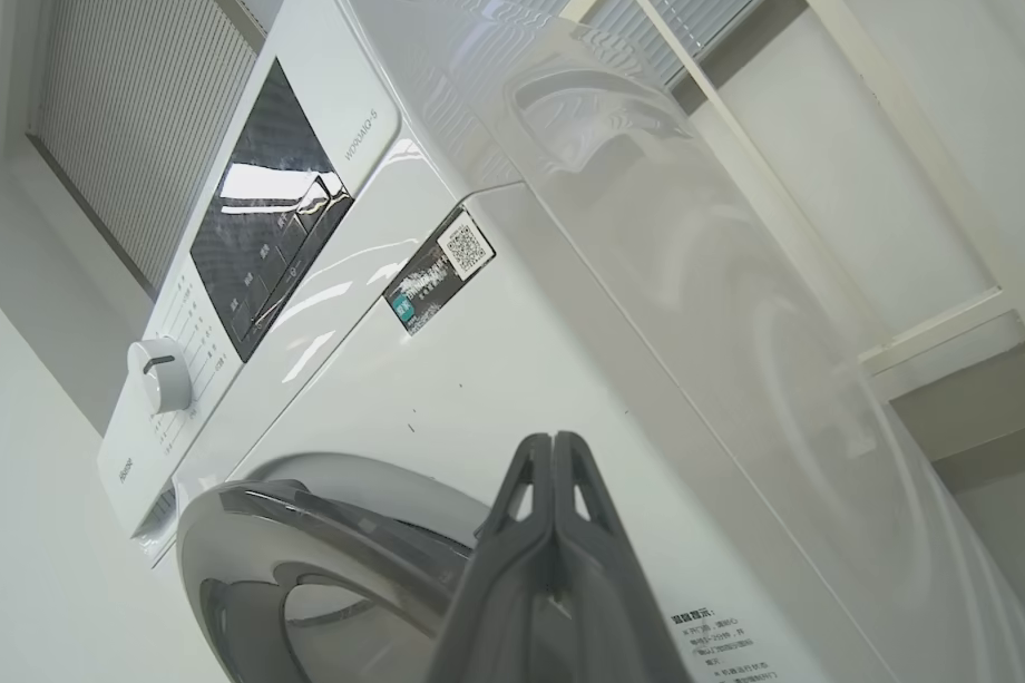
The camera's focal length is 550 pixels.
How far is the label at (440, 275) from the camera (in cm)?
23.3
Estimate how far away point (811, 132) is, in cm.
82.9
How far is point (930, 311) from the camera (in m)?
0.85
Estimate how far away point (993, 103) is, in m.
0.72
